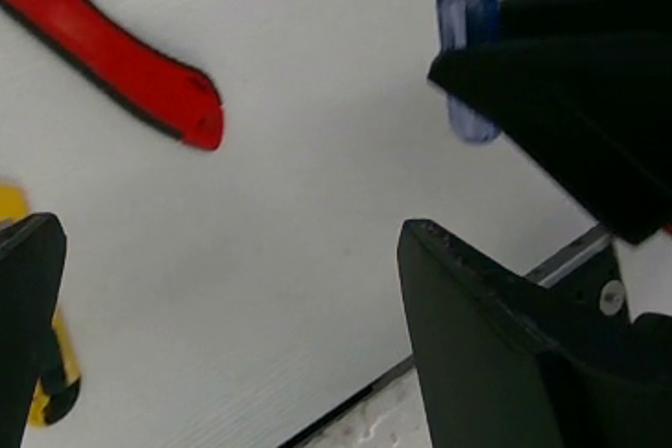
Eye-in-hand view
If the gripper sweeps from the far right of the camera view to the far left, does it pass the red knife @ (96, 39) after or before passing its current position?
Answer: after
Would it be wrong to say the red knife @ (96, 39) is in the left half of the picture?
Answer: no
